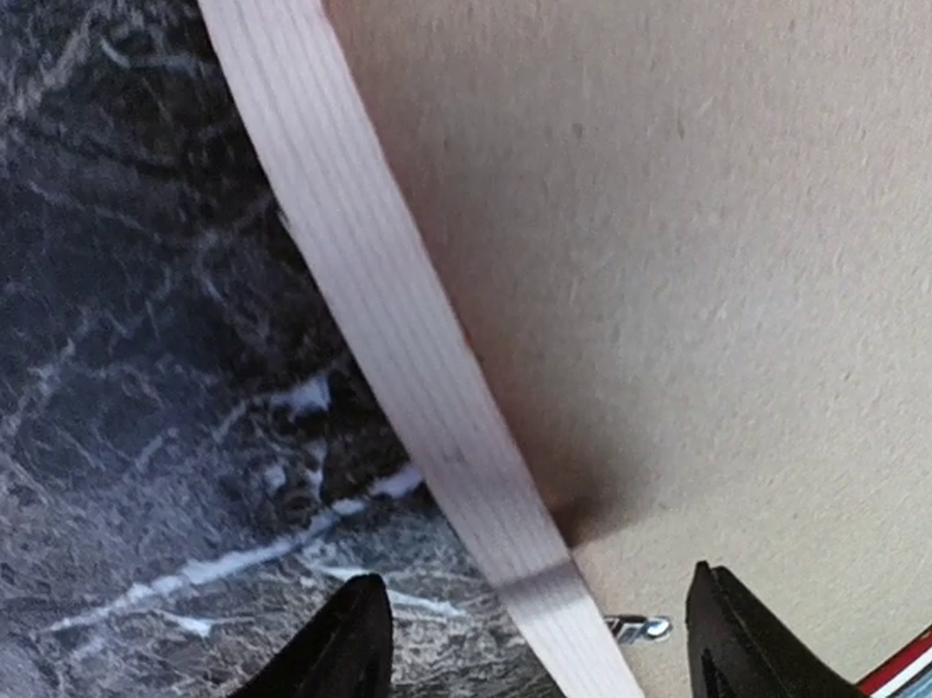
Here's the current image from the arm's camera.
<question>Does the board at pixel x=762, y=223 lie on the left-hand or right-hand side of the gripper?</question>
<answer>Easy: right.</answer>
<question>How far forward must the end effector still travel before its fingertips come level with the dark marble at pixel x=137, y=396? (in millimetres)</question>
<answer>12 millimetres.</answer>
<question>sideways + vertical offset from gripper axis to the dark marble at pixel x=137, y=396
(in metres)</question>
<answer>Go 0.075 metres left and 0.033 metres up.</answer>
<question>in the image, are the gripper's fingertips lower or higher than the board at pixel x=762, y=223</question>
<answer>The gripper's fingertips are lower in the image.</answer>
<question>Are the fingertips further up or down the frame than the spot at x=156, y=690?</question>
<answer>The fingertips are further up in the frame.</answer>
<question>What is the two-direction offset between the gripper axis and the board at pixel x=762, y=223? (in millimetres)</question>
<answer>Shift 41 millimetres right and 58 millimetres up.</answer>
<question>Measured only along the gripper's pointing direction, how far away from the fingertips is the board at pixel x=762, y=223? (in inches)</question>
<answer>The board at pixel x=762, y=223 is 1.4 inches ahead.</answer>
